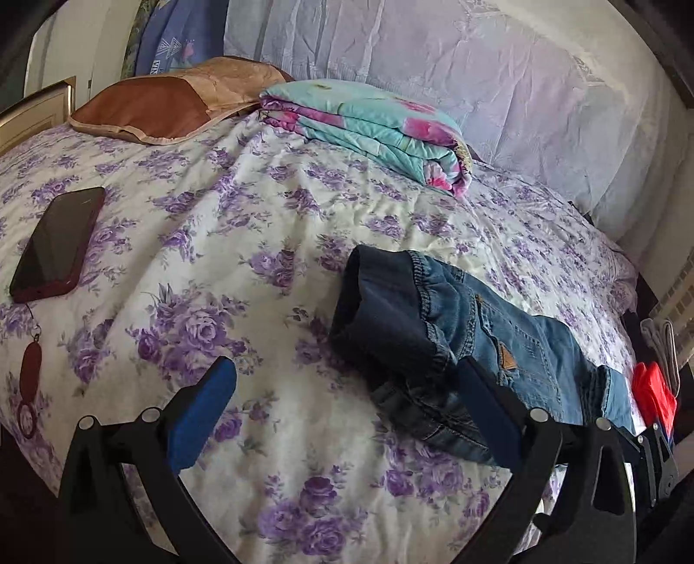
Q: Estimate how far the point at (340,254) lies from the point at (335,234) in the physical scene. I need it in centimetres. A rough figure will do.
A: Around 3 cm
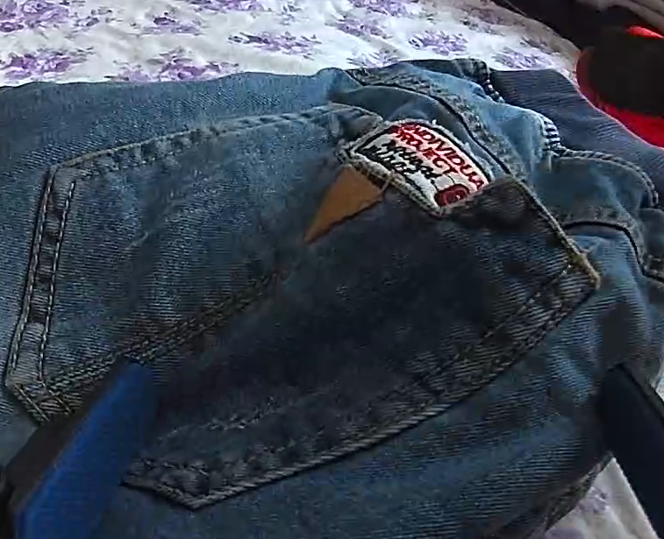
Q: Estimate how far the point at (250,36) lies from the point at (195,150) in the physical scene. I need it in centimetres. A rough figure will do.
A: Around 24 cm
